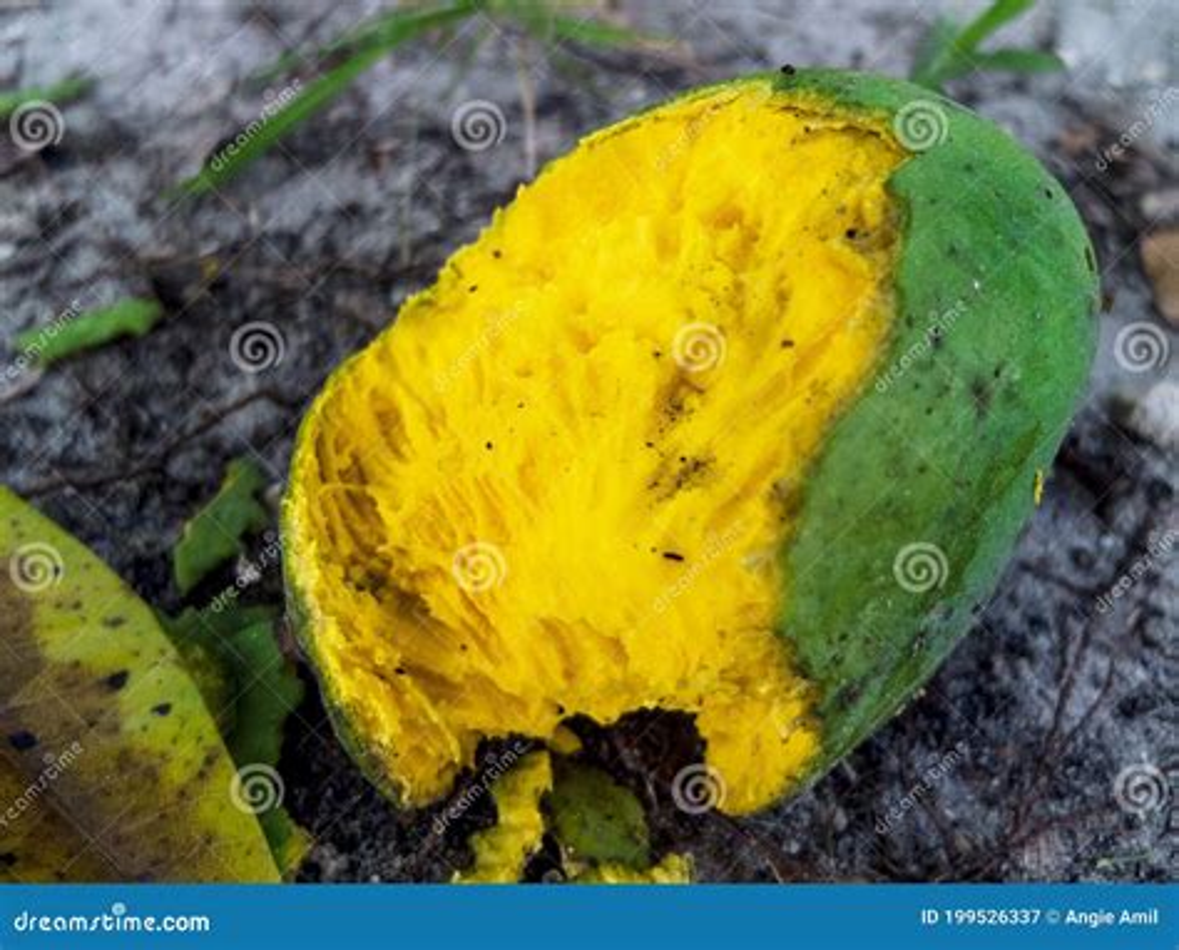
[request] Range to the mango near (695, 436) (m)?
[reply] I'd estimate 0.268 m.
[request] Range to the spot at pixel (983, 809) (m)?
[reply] I'd estimate 0.313 m.
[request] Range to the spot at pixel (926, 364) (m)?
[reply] I'd estimate 0.260 m.
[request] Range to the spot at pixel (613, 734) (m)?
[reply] I'd estimate 0.301 m.
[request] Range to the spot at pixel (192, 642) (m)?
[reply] I'd estimate 0.313 m.
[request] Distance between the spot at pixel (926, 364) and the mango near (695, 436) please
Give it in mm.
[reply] approx 28 mm
